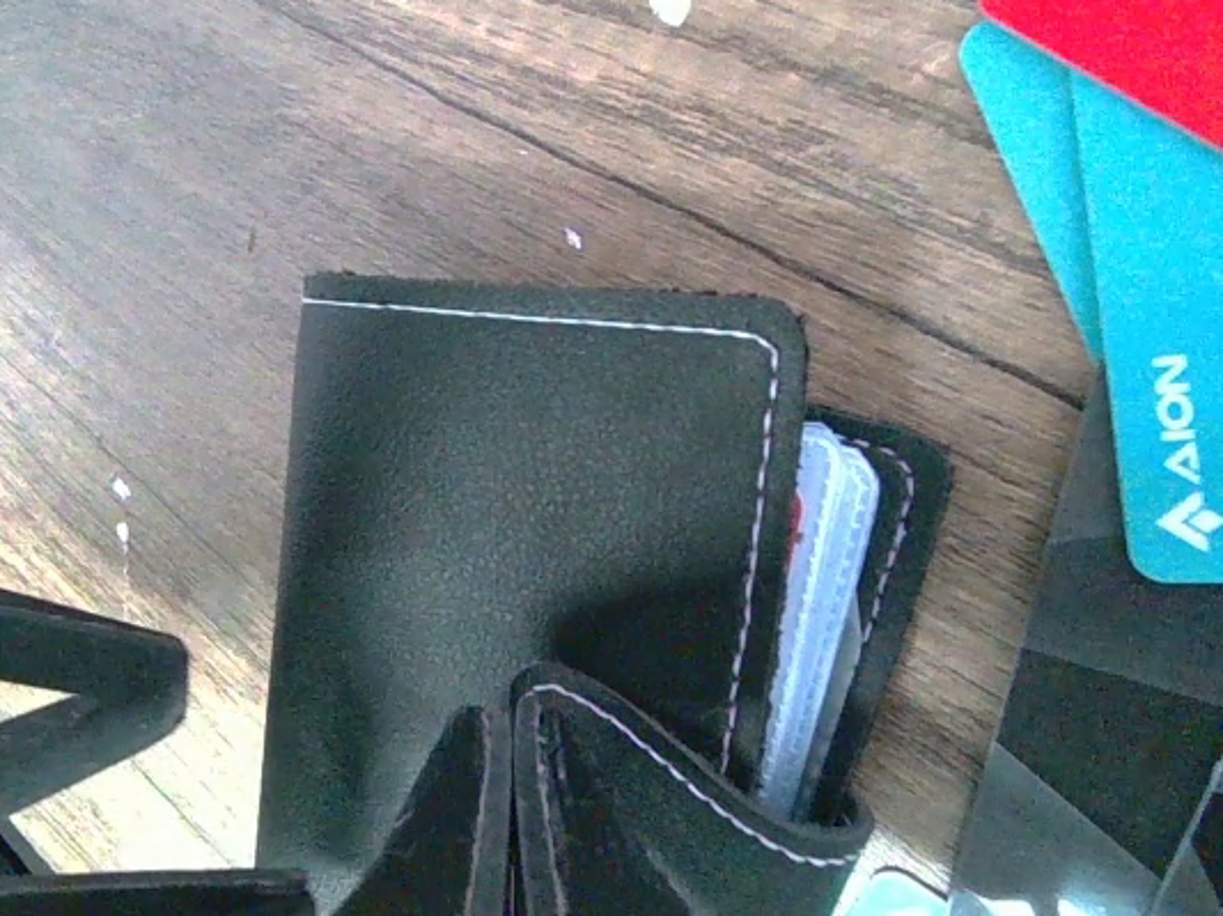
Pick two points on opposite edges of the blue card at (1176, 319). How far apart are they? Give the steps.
Real size ≈ 4.5 cm
Edges: (1152, 116), (1209, 580)
Apparent size = √((1209 − 1152)² + (580 − 116)²) = 467 px
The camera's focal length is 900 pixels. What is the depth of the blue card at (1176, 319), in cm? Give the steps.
Depth = focal length × real size / apparent size = 900 × 4.5 / 467 = 8.7 cm
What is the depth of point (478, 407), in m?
0.105
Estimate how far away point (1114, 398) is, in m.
0.088
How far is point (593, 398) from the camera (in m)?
0.097
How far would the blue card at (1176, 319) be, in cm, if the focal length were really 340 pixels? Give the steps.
Depth = focal length × real size / apparent size = 340 × 4.5 / 467 = 3.3 cm
